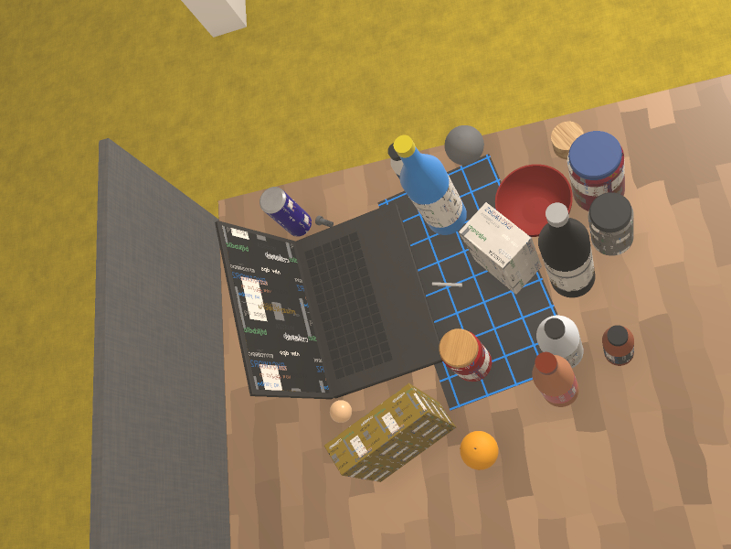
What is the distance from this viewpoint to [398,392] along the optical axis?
3.800ft

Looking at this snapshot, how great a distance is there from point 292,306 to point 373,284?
15.5 centimetres

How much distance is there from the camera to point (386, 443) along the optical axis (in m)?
1.144

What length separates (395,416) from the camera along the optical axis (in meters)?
1.149

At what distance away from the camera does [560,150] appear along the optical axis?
1.368 meters

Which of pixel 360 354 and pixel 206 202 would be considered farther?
pixel 206 202

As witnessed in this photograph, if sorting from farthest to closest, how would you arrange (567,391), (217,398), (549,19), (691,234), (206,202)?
(206,202) > (549,19) > (217,398) > (691,234) > (567,391)

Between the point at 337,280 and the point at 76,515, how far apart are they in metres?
1.615

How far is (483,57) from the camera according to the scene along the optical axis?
256.3 cm

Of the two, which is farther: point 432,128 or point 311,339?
point 432,128

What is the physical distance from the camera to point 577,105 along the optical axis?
94.66 inches

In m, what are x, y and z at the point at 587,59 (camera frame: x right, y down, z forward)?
(0.705, -0.684, 2.442)

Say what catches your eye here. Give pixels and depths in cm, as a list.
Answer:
- bottle [560,339]: 115.6 cm
- jar [465,355]: 121.1 cm

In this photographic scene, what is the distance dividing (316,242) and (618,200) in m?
0.572

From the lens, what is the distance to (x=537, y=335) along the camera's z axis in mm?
1195

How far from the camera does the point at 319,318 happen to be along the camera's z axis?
1.445 meters

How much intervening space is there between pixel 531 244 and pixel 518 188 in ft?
0.614

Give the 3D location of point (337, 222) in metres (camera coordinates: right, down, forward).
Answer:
(-0.055, -0.101, 1.508)
